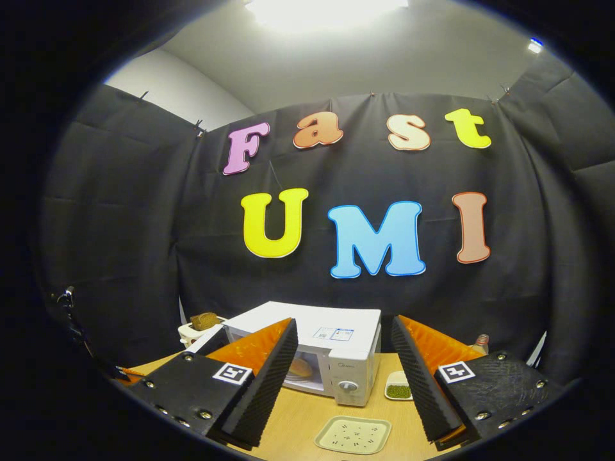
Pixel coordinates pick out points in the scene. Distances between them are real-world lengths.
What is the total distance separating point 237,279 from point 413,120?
1131 millimetres

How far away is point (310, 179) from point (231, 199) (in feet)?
1.319

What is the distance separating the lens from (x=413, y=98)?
72.0 cm

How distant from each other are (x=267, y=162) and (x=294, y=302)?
709 millimetres

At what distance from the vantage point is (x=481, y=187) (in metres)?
0.559

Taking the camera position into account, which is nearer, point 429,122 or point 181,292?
point 429,122

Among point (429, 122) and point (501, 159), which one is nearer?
point (501, 159)

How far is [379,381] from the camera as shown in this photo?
1.368 ft

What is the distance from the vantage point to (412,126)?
700 mm

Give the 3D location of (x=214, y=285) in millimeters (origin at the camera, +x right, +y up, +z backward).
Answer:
(-459, -295, -889)

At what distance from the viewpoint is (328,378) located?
347mm

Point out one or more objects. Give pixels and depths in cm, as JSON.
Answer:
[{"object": "microwave", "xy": [330, 349], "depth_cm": 34.8}]

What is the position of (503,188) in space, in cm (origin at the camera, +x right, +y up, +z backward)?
(75.8, 20.1, -50.8)

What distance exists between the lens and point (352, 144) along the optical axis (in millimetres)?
781

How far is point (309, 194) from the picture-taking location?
814 mm

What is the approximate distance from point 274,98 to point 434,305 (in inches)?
112.12

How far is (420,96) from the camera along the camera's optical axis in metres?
0.708
